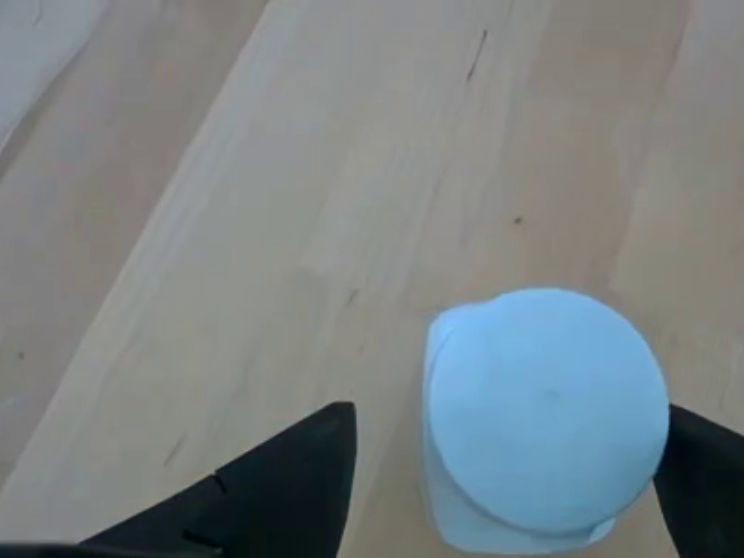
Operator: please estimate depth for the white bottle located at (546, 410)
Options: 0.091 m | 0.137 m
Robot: 0.091 m
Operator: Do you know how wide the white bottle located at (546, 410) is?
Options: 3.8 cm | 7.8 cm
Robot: 3.8 cm
